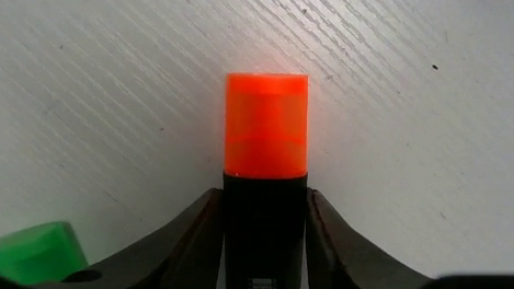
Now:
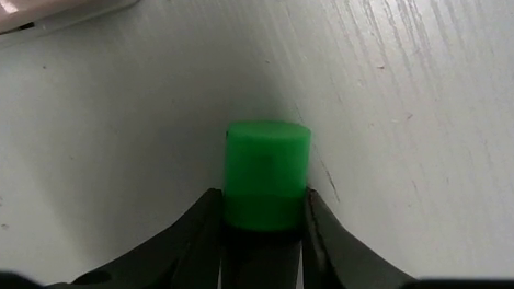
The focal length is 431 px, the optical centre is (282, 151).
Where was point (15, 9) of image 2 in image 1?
out of view
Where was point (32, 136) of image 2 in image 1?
out of view
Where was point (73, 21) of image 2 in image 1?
out of view
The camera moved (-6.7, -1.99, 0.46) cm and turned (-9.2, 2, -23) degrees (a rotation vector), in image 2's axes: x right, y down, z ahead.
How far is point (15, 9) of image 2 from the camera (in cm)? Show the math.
Same point in image 1: out of view, so can't triangulate
Depth ≈ 9.4 cm
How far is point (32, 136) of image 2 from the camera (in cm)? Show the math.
Same point in image 1: out of view, so can't triangulate
Depth ≈ 14.3 cm
